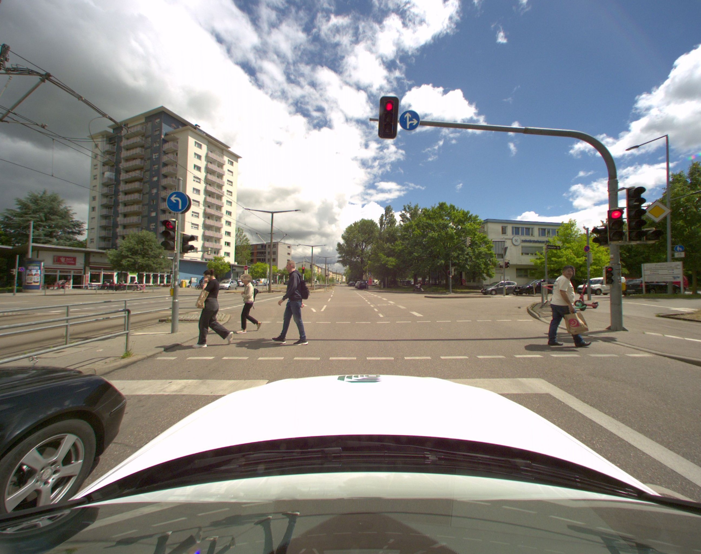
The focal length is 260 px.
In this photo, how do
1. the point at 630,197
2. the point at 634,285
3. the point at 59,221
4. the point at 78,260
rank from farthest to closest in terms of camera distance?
the point at 59,221 > the point at 78,260 > the point at 634,285 > the point at 630,197

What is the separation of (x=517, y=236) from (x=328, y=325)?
41184 millimetres

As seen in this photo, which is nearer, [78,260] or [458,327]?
[458,327]

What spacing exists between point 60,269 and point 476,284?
211 feet

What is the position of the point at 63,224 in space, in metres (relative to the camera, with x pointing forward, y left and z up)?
(53.03, 59.07, 10.09)

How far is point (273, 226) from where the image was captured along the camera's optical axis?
31417mm

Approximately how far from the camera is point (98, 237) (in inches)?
2656

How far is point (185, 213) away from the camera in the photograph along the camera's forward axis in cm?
742

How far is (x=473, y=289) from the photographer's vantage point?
37823 millimetres

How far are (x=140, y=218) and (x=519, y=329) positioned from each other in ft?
263

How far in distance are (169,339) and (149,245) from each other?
1755 inches

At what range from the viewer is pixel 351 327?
802 cm

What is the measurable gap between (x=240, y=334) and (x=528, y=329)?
307 inches

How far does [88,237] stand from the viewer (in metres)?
68.5

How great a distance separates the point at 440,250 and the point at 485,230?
11.4 metres

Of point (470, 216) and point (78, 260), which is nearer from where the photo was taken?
point (470, 216)

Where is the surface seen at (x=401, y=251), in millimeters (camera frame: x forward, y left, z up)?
(43630, -7728, 3950)

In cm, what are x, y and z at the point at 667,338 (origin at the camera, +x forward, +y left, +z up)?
(588, -700, -140)

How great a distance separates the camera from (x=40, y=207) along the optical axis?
51237 millimetres

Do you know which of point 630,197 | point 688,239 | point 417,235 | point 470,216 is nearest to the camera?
point 630,197

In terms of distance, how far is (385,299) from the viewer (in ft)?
62.4

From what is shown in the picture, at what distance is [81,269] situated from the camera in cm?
4152

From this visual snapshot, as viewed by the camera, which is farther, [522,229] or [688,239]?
[522,229]
